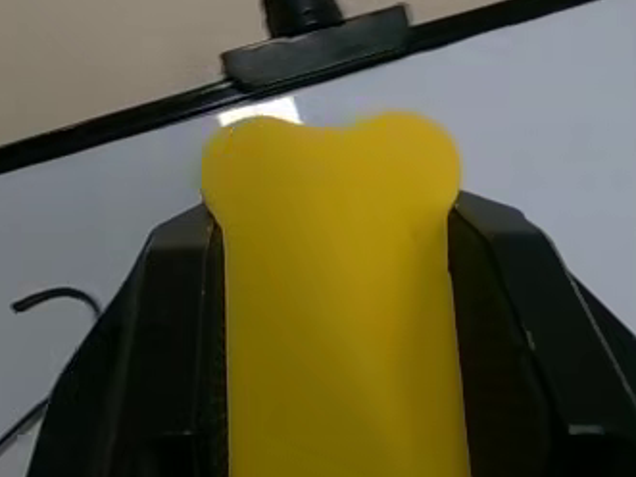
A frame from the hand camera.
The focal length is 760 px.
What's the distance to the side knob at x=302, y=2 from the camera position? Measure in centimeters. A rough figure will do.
12 cm.
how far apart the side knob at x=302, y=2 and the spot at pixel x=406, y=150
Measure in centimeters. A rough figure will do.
4 cm.
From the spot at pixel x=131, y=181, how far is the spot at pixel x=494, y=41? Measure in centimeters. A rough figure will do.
7 cm.
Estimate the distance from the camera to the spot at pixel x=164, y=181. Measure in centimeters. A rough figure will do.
12 cm.
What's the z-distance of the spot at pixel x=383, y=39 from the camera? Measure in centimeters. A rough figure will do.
13 cm.
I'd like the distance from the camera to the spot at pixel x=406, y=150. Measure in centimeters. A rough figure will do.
10 cm.
